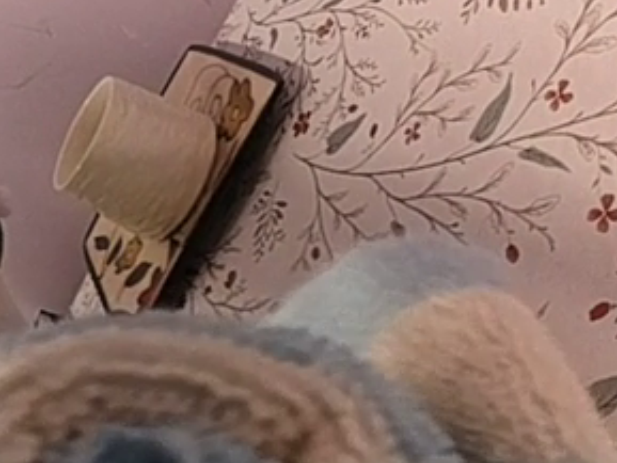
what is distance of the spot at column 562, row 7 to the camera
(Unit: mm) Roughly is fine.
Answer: Somewhere near 300 mm.
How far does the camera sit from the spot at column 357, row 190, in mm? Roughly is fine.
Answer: 372 mm, roughly.
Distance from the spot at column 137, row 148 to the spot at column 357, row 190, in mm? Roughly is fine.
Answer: About 169 mm, straight-line.
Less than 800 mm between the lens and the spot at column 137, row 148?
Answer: yes
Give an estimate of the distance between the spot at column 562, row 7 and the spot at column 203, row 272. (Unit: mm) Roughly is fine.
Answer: They're about 279 mm apart.
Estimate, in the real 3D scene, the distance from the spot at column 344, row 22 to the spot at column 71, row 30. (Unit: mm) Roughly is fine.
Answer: Around 325 mm.
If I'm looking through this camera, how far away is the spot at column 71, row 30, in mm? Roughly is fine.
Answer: About 654 mm from the camera.
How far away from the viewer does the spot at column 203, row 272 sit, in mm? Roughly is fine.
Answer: Its depth is about 471 mm.
